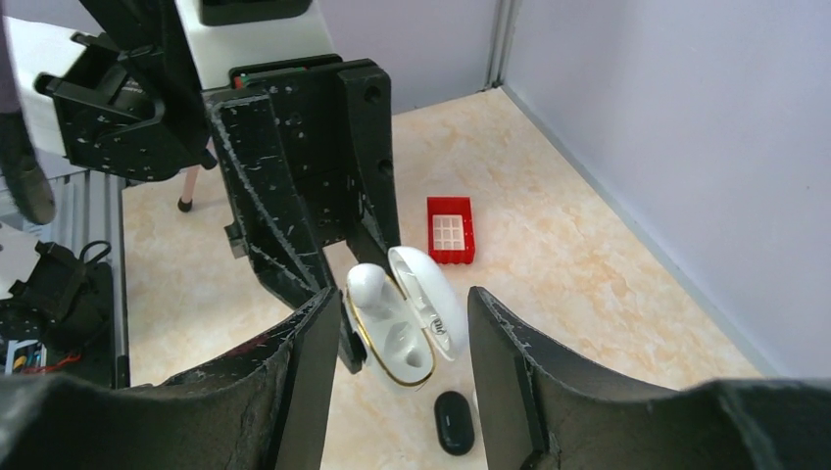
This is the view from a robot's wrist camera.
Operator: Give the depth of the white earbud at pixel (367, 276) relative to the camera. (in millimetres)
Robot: About 169 millimetres from the camera.
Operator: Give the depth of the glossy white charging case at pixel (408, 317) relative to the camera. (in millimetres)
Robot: About 169 millimetres from the camera.
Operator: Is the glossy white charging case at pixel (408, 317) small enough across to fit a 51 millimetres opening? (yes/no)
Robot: yes
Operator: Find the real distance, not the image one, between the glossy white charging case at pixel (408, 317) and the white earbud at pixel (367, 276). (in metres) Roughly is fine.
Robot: Straight line: 0.02 metres.
